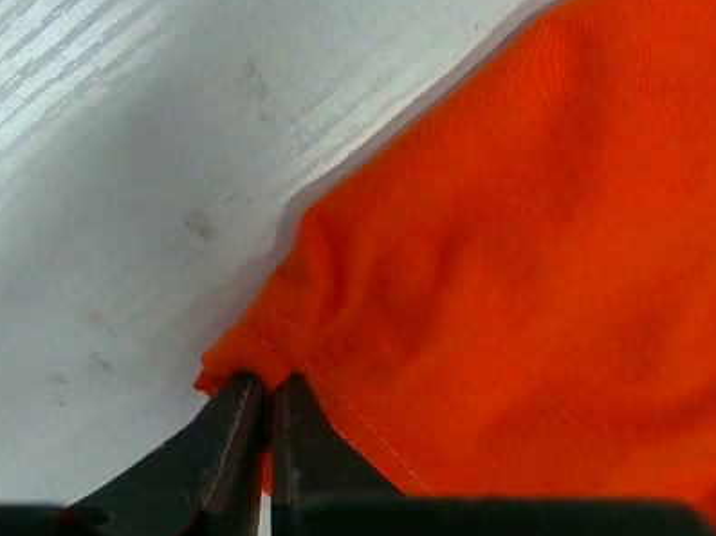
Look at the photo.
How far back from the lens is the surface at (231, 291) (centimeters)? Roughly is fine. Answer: 15 centimetres
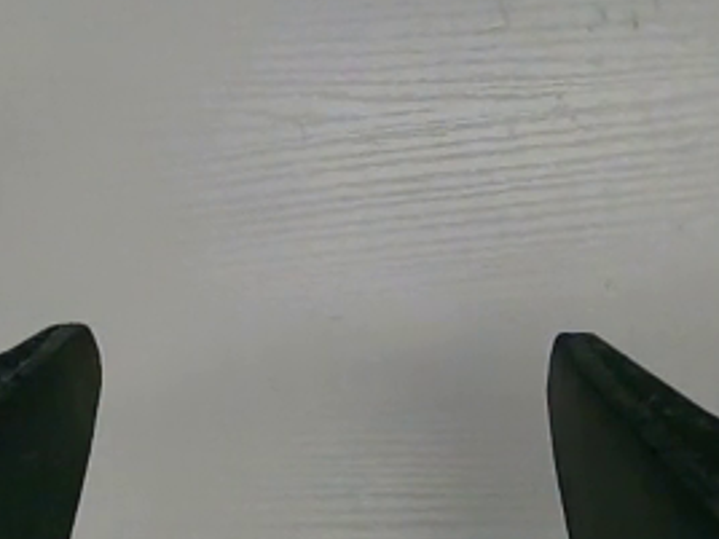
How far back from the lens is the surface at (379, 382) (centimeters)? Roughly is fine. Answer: 33 centimetres
